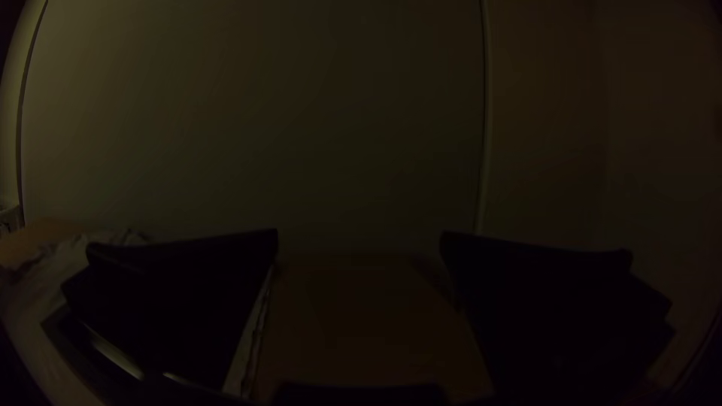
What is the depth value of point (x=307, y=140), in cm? Its depth is about 57.3 cm.
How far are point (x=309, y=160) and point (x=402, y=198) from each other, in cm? Approximately 24.8 cm.
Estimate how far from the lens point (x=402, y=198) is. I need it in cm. I'd estimate 64.1 cm.
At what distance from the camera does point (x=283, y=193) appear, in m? It's 0.571 m away.
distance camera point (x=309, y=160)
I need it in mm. It's roughly 577 mm from the lens.
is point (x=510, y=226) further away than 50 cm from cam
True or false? True.
